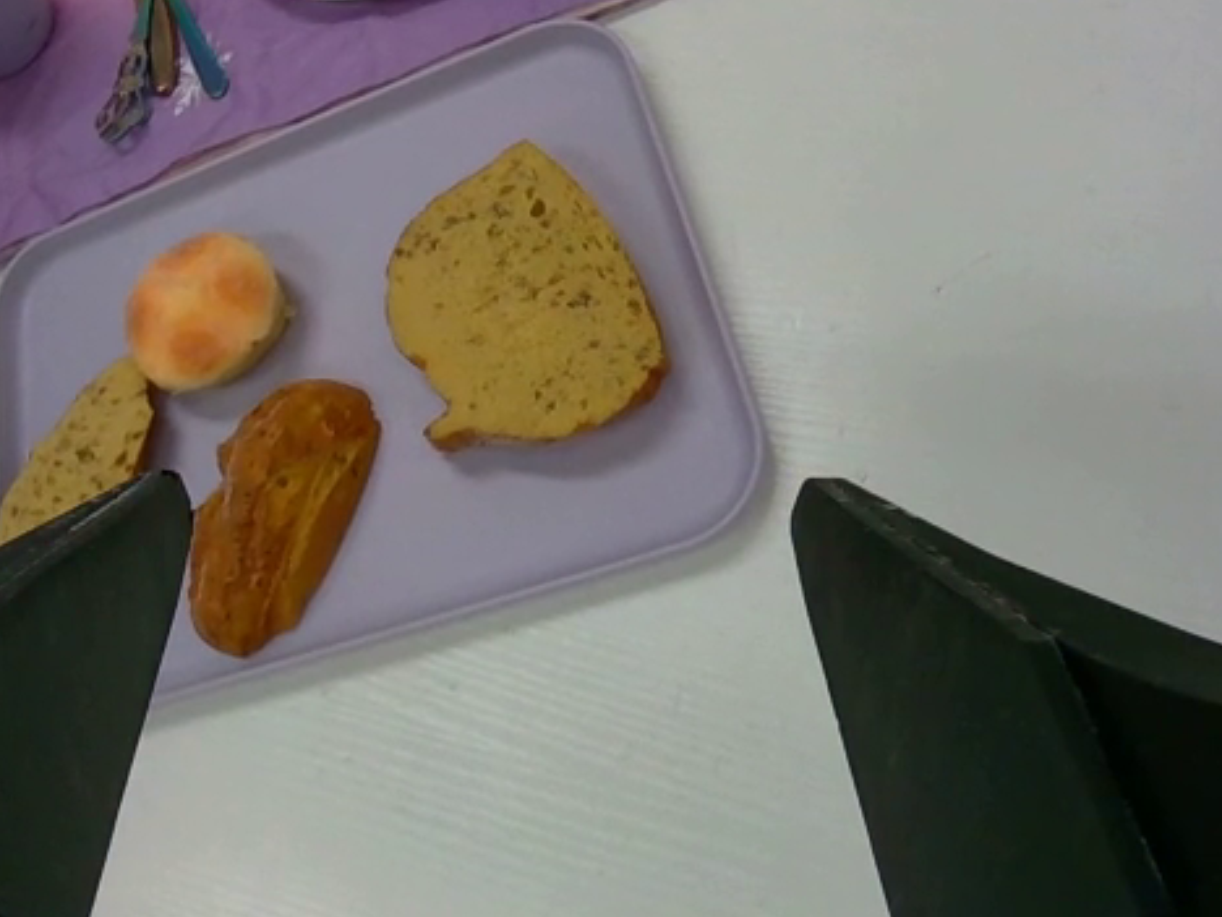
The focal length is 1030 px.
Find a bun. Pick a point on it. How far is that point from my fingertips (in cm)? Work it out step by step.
Where the fingertips would meet: pixel (484, 498), depth ≈ 14.9 cm
Bun: pixel (204, 312), depth ≈ 39.3 cm
Forward = object depth - fingertip depth = 39.3 - 14.9 = 24.4 cm
Right of the fingertips ≈ -10.7 cm
Down from the fingertips ≈ -3.7 cm
Distance = sqrt(forward^2 + right^2 + down^2) = sqrt(24.4^2 + (-10.7)^2 + (-3.7)^2) = 26.9 cm
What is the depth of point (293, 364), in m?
0.410
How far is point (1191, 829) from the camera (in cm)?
6.0
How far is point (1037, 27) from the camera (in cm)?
35.8
